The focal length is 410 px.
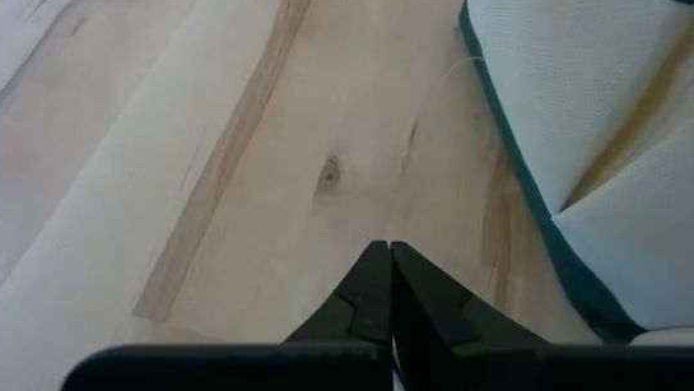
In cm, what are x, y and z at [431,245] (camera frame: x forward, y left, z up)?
(15.0, -3.1, -1.8)

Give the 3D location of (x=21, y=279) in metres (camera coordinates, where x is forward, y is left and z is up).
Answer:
(0.138, 0.108, -0.028)

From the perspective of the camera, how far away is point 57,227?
14.7 centimetres

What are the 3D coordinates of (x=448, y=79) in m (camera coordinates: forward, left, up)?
(0.188, -0.047, 0.053)

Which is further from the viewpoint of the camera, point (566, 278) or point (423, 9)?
point (423, 9)

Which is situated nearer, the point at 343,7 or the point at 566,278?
the point at 566,278

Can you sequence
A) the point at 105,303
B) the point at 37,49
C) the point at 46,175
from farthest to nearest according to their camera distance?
the point at 37,49 > the point at 46,175 > the point at 105,303

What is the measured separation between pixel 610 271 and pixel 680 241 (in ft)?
0.09

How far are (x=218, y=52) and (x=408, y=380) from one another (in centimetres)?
16.3

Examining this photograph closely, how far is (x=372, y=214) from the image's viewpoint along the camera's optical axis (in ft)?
0.51

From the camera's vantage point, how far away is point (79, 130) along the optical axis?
166mm

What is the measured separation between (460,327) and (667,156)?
0.220 feet

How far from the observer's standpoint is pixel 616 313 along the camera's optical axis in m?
0.12

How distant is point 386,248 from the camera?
0.10 meters

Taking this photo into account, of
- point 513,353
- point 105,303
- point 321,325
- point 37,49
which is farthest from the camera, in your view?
point 37,49

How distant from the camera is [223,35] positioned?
7.66 inches

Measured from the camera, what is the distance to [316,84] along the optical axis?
0.600ft

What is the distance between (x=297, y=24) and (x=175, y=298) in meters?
0.14

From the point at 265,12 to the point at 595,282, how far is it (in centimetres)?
18.4

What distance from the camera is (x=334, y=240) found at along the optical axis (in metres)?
0.15

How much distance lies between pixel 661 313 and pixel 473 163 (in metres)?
0.08

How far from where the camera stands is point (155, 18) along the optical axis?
0.648 feet

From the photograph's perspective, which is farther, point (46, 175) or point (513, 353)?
point (46, 175)
